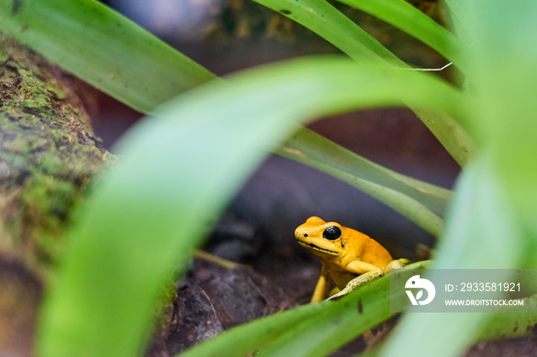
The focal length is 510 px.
Estimate the real-world distance between the long narrow leaf at (x=360, y=168) and the orange frog body at (x=344, y=257). Answer: 3.5 cm
